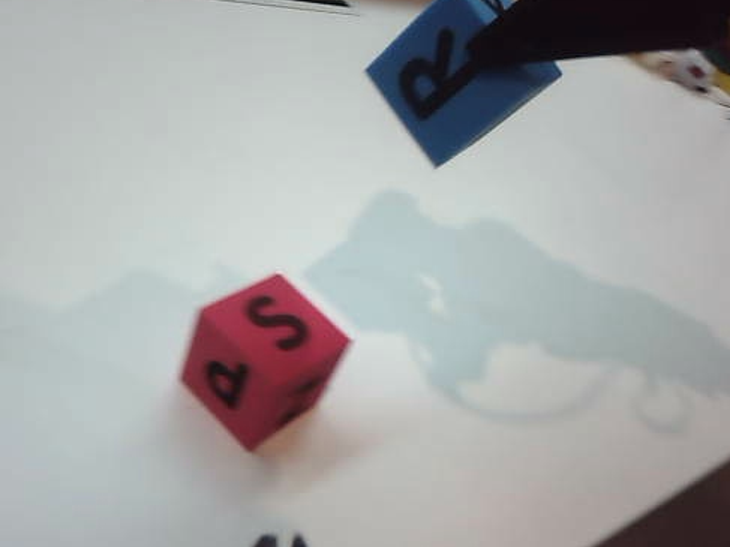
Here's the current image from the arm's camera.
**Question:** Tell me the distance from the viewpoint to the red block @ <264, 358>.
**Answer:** 295 mm

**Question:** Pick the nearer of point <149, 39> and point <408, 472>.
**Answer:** point <408, 472>

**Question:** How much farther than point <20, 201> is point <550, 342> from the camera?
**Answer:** 88 mm

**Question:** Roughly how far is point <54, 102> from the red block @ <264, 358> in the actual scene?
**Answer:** 277 mm

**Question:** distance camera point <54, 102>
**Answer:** 458 mm

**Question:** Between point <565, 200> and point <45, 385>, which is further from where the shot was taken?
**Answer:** point <565, 200>

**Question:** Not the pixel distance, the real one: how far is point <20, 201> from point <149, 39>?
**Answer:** 241 mm

